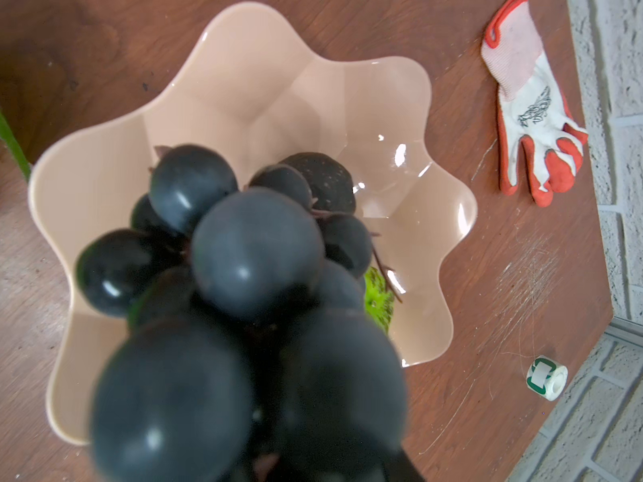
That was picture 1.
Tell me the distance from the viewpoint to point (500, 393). The picture puts point (500, 393) at a depth of 422 millimetres.
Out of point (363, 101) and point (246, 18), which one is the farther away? Comparing point (363, 101) with point (246, 18), the object at greater depth is point (363, 101).
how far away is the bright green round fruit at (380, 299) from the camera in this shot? Relative to the camera, the bright green round fruit at (380, 299) sits at a depth of 173 millimetres.
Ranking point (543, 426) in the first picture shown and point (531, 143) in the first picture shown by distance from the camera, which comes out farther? Of point (543, 426) in the first picture shown and point (531, 143) in the first picture shown, the one with the larger depth is point (543, 426) in the first picture shown.
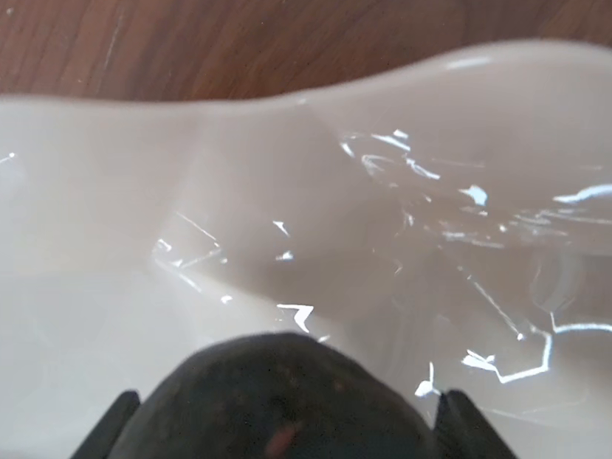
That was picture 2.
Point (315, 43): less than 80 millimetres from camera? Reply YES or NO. NO
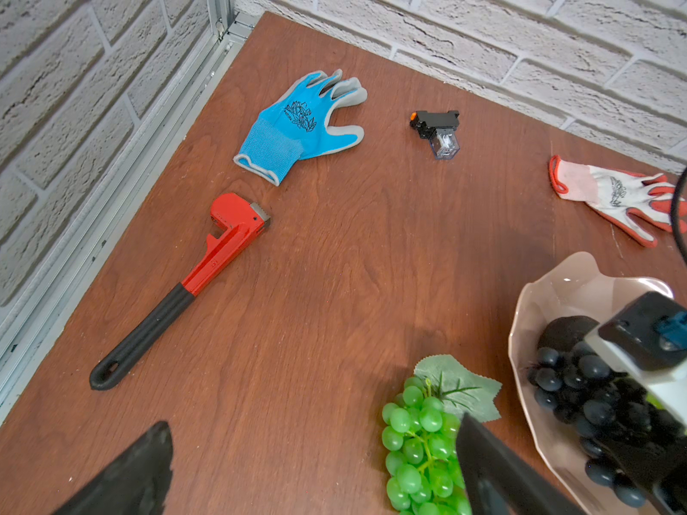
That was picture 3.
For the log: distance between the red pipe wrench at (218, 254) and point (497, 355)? The distance from the red pipe wrench at (218, 254) to point (497, 355) is 332 millimetres.
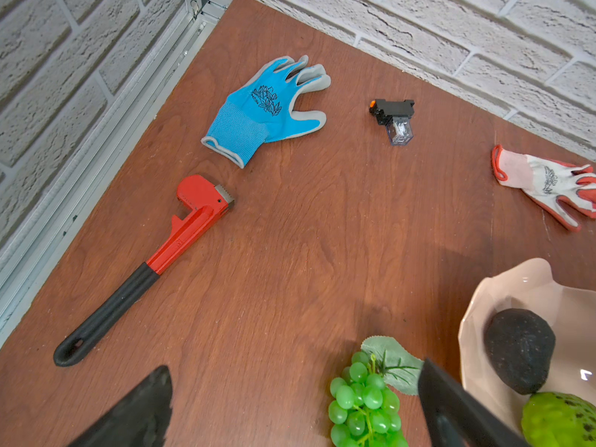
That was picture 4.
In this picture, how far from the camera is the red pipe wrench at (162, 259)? In camera coordinates, the red pipe wrench at (162, 259) has a depth of 275 millimetres.
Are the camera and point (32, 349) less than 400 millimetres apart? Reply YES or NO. YES
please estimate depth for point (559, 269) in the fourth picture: Point (559, 269) in the fourth picture appears at a camera distance of 393 millimetres.
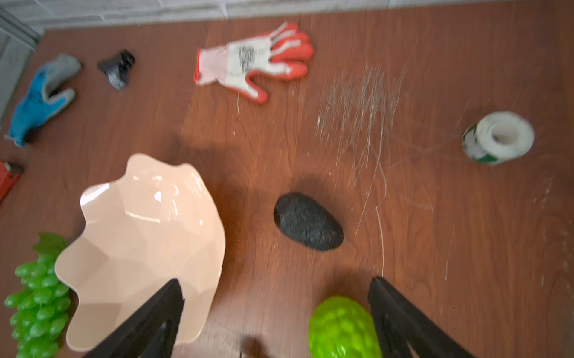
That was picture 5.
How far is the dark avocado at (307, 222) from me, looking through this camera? Looking through the camera, the dark avocado at (307, 222) is about 236 millimetres away.
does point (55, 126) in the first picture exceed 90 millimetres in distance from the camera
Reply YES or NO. YES
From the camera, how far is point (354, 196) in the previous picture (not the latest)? From the lens, point (354, 196) in the previous picture (not the latest) is about 364 millimetres away.
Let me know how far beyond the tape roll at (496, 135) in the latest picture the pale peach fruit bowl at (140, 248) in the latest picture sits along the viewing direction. With the tape roll at (496, 135) in the latest picture set to zero depth, the pale peach fruit bowl at (140, 248) in the latest picture sits at 95 millimetres.
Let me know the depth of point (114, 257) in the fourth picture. Relative to the camera, point (114, 257) in the fourth picture sits at a depth of 278 millimetres.
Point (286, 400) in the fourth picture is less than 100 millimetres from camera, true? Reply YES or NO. NO
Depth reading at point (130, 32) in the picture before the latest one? The picture puts point (130, 32) in the picture before the latest one at a depth of 369 millimetres.
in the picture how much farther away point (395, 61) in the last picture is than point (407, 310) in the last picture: Behind point (407, 310) in the last picture, at a greater camera distance, sits point (395, 61) in the last picture, by 233 millimetres.
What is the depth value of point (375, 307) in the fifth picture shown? The camera sees point (375, 307) in the fifth picture shown at a depth of 90 millimetres.
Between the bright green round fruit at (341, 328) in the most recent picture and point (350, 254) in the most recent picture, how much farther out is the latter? How much farther point (350, 254) in the most recent picture is than the bright green round fruit at (341, 328) in the most recent picture from the camera: 67 millimetres.
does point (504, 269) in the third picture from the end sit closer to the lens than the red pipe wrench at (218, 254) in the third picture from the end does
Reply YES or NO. NO
